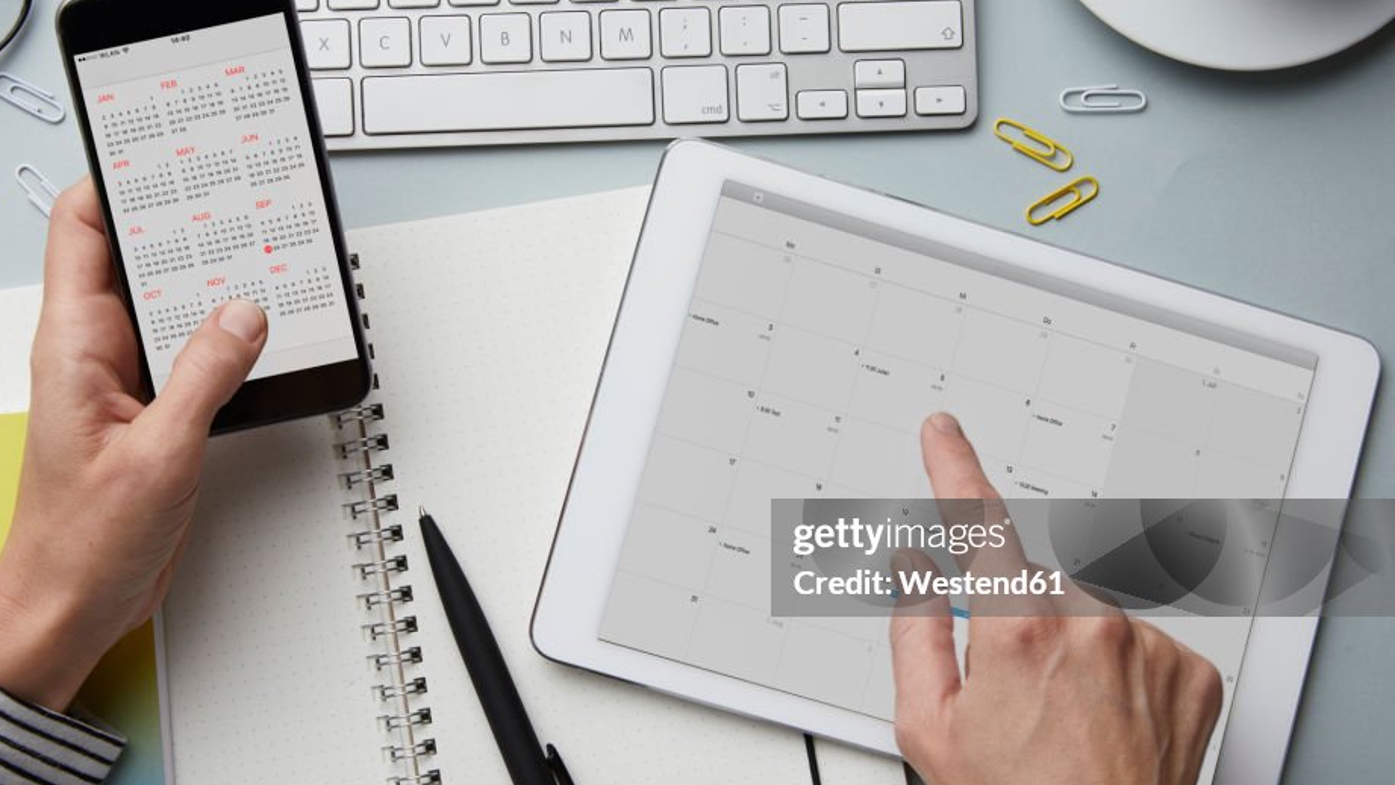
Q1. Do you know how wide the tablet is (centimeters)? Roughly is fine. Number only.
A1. 17

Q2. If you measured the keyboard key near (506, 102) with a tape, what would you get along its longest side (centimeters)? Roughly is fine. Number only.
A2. 9

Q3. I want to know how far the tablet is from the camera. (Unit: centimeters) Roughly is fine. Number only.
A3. 52

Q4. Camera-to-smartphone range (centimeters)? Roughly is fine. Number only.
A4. 49

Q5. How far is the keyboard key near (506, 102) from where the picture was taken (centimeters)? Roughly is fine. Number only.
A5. 53

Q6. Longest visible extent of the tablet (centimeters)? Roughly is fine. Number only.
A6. 24

